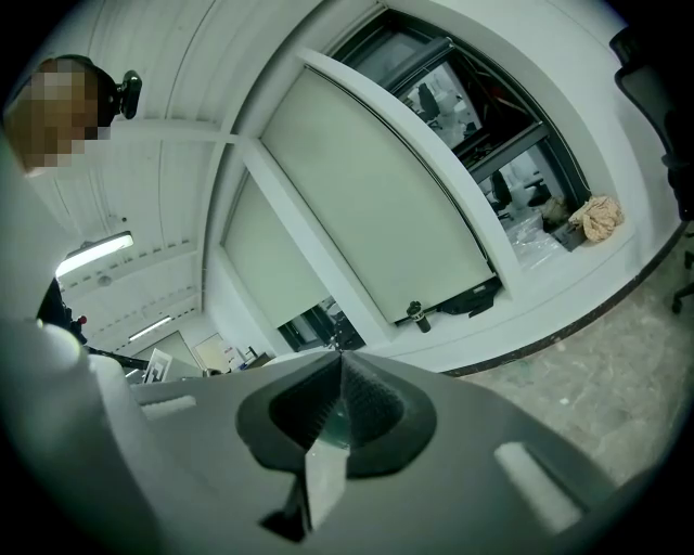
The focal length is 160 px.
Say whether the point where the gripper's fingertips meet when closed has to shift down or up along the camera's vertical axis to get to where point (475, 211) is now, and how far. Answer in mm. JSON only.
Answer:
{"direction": "up", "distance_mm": 307}

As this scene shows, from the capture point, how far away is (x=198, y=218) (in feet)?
4.997

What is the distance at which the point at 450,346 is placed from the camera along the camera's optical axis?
785 mm

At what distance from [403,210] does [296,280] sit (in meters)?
1.078

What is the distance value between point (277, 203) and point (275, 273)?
0.758 metres

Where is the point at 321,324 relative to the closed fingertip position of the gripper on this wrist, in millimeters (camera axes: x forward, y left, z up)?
(1603, 268, -498)

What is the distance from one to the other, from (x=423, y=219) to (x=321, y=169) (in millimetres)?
705

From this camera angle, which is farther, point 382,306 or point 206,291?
point 206,291

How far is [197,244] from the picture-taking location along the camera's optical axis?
1.843m

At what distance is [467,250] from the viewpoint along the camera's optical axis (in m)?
0.728

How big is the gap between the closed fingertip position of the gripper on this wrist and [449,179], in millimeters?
757

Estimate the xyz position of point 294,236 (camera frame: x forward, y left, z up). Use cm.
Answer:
(109.2, 36.5, 25.7)

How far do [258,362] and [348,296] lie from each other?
6.213 feet

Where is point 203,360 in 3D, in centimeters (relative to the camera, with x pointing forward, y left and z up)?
(318.2, 378.6, -228.9)

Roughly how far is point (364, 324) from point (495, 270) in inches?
32.83

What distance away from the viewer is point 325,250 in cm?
100.9

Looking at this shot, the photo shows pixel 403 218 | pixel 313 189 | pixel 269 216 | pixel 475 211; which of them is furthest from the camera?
pixel 269 216

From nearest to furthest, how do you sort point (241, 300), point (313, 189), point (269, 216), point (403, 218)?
point (403, 218)
point (313, 189)
point (269, 216)
point (241, 300)

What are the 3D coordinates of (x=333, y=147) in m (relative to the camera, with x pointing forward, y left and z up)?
(0.861, 0.084, 0.775)

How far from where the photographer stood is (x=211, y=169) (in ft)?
3.686

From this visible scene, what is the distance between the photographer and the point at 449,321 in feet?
2.680

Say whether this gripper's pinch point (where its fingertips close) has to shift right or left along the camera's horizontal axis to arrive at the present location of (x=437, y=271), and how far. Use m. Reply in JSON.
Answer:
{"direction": "right", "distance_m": 0.503}

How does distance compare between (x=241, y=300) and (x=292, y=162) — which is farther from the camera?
(x=241, y=300)

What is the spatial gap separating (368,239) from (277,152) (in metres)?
1.014

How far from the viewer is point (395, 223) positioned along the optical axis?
0.858 metres

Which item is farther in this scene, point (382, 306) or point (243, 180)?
point (243, 180)

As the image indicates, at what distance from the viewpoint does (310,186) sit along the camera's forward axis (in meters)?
1.029
